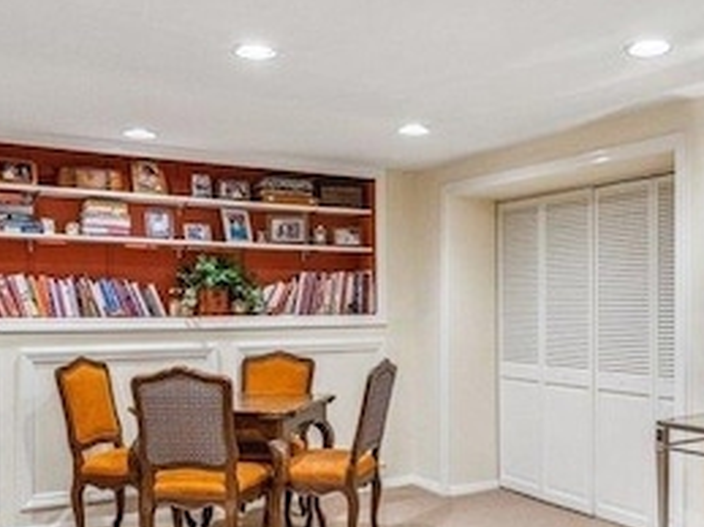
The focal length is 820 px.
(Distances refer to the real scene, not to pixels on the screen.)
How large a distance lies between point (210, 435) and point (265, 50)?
1674mm

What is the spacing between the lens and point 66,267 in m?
4.98

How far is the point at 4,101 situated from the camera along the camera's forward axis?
4.14 m

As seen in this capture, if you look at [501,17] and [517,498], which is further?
[517,498]

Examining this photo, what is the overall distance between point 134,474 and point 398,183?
267 centimetres

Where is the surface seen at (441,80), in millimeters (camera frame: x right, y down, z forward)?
(389, -750, 3479)

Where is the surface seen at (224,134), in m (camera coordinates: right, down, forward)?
(-0.67, -0.69, 4.77)

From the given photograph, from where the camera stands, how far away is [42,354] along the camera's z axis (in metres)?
4.67

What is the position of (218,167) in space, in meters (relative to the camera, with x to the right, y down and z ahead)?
(-0.80, -0.58, 5.43)

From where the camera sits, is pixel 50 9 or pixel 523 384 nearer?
pixel 50 9

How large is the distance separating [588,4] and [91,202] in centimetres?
330

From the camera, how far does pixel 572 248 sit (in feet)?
16.2

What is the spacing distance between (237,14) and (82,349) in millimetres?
2615

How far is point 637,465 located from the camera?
4.34m

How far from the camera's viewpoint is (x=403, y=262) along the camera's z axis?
5744mm

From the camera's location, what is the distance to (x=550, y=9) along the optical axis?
2622 millimetres

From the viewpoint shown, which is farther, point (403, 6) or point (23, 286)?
point (23, 286)

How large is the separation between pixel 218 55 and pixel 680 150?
79.0 inches

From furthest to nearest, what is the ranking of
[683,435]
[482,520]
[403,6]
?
[482,520]
[683,435]
[403,6]

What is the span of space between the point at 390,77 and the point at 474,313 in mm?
2427

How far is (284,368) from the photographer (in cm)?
515

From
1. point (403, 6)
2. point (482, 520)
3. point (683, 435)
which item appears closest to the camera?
point (403, 6)

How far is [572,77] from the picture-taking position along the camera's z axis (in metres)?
3.38
